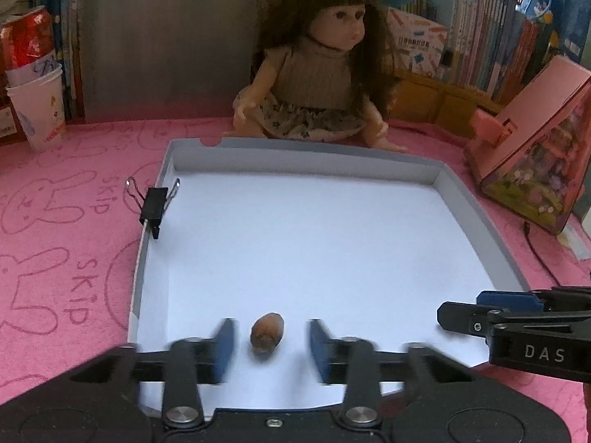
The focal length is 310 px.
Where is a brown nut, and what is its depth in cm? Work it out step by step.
Location: (267, 333)
Edge pixels: (253, 325), (279, 343)
Size in the image = sqrt((279 - 253)**2 + (343 - 325)**2) = 32 px
Actual size ~ 1.8 cm
Distance = focal length * actual size / size in the image = 310 * 1.8 / 32 = 17.4 cm
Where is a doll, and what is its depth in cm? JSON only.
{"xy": [321, 44], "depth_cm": 27.5}
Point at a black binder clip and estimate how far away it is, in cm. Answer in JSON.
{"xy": [157, 200], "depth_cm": 19.7}
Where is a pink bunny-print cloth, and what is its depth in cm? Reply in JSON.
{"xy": [44, 231], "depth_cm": 20.9}
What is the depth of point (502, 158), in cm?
30.2
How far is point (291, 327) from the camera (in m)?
0.189
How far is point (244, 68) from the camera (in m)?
0.347
